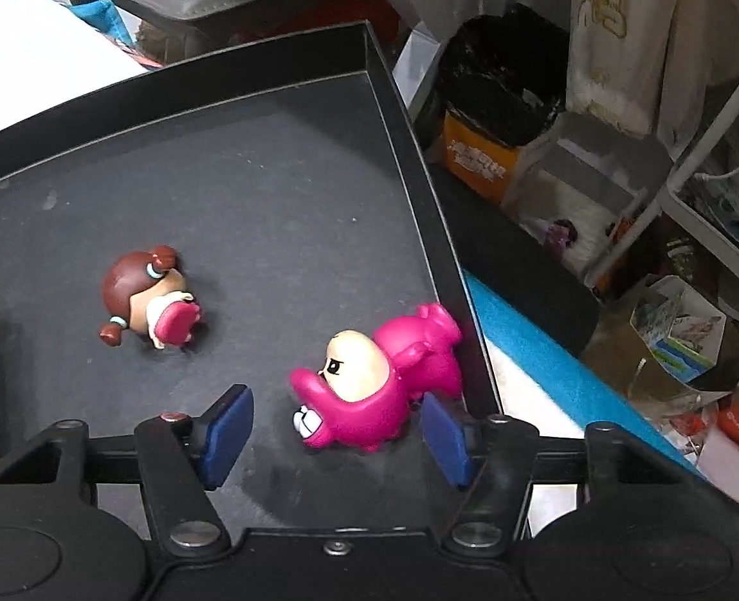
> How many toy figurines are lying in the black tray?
There are two toy figurines in the tray.
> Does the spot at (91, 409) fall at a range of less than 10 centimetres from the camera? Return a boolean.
False
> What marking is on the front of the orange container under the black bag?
Pale lettering
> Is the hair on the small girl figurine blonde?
No, the girl figurine's hair is brown.
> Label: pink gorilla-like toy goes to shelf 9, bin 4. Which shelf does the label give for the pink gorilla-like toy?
Shelf 9
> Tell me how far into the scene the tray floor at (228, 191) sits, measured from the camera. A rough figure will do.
21 centimetres
